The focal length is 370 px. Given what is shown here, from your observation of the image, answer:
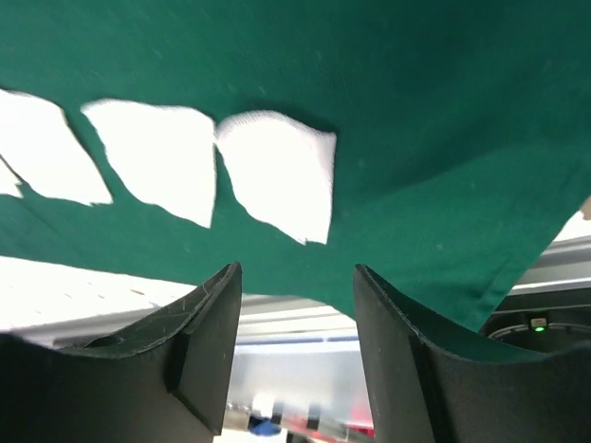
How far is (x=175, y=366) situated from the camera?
71 mm

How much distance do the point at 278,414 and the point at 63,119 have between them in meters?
0.890

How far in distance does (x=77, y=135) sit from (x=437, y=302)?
0.220m

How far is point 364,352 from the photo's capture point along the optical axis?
0.124 m

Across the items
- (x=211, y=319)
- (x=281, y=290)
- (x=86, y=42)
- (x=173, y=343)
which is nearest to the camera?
(x=173, y=343)

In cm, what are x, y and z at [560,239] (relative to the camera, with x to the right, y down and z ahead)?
(12.1, 0.8, 16.8)

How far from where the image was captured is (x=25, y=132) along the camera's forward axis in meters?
0.172

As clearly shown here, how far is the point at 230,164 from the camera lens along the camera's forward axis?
0.540 ft

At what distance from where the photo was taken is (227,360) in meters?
0.119

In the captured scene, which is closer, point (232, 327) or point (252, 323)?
point (232, 327)

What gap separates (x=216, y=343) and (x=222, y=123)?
83mm

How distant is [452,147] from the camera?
0.437 feet

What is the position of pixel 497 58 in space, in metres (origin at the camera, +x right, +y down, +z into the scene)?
(0.057, -0.046, 0.104)

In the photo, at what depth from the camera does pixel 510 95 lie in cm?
11.2

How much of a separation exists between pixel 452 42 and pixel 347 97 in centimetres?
3.5

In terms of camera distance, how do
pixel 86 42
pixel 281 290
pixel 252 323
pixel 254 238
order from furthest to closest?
pixel 252 323 > pixel 281 290 > pixel 254 238 > pixel 86 42

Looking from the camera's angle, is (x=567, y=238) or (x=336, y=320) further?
(x=336, y=320)

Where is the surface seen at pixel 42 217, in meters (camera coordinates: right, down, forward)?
(-0.167, -0.003, 0.246)

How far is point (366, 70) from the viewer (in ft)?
0.378

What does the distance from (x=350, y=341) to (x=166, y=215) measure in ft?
0.687

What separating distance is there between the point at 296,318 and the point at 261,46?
247 mm

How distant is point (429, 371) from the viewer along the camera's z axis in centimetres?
6.3

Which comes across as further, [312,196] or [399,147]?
[312,196]
